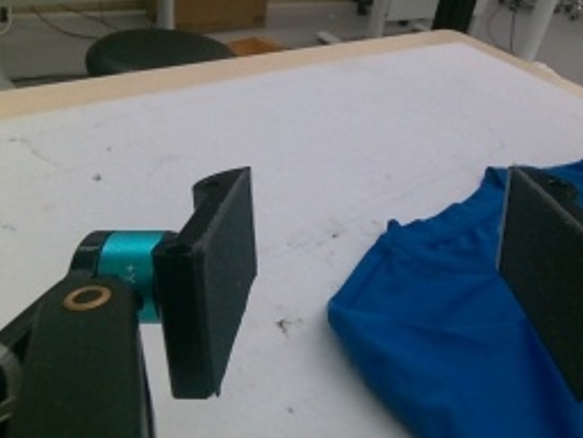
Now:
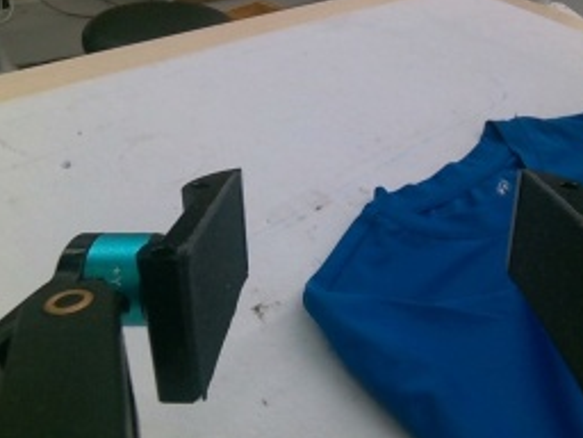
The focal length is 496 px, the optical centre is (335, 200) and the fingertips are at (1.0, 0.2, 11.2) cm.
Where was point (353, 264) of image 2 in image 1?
[370, 288]
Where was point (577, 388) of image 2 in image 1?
[568, 393]
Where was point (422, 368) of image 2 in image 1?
[437, 384]
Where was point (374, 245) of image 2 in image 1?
[389, 272]
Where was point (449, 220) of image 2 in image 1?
[456, 254]
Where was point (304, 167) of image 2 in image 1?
[320, 197]
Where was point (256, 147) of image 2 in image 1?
[275, 174]
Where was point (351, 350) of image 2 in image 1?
[372, 365]
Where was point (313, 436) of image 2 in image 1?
out of view
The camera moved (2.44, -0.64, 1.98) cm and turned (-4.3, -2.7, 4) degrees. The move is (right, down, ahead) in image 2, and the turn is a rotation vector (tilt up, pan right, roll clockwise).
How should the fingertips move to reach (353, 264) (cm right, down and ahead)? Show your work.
Match in image 1: (370, 288)
Lens distortion: small
With the camera's turn undone = (370, 288) rotated by (4.3, 2.7, -4) degrees = (398, 247)
Shift in x = 398 - 353 = 45 px
Pixels from centre = 398 - 335 = 63 px
Depth = (focal length * move right - pixels from centre * move ahead) / shift = (496 * 2.44 - 63 * 1.98) / 45 = (1210.24 - 124.74) / 45 = 1085.5 / 45 = 24.1 cm
Right of the camera = (x - centre x) * depth / focal length = (353 - 335) * 24.1 / 496 = 0.9 cm
Down from the camera = (y - centre y) * depth / focal length = (264 - 200) * 24.1 / 496 = 3.1 cm
Offset = (right, down, depth) - fingertips = (0.9, 3.1, 24.1) - (1.0, 0.2, 11.2) = (-0.1, 2.9, 12.9) cm
If I closed now, would that point be between the fingertips? no
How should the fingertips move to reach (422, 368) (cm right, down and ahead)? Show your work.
Match in image 1: (437, 384)
Lens distortion: small
With the camera's turn undone = (437, 384) rotated by (4.3, 2.7, -4) degrees = (470, 336)
Shift in x = 470 - 422 = 48 px
Pixels from centre = 470 - 335 = 135 px
Depth = (focal length * move right - pixels from centre * move ahead) / shift = (496 * 2.44 - 135 * 1.98) / 48 = (1210.24 - 267.3) / 48 = 942.94 / 48 = 19.6 cm
Right of the camera = (x - centre x) * depth / focal length = (422 - 335) * 19.6 / 496 = 3.4 cm
Down from the camera = (y - centre y) * depth / focal length = (368 - 200) * 19.6 / 496 = 6.6 cm
Offset = (right, down, depth) - fingertips = (3.4, 6.6, 19.6) - (1.0, 0.2, 11.2) = (2.4, 6.4, 8.4) cm
If I closed now, would that point be between the fingertips? no
